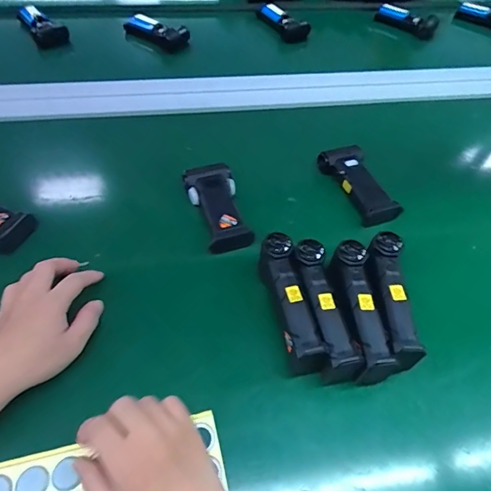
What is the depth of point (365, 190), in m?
0.610
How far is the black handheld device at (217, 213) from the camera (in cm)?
58.2
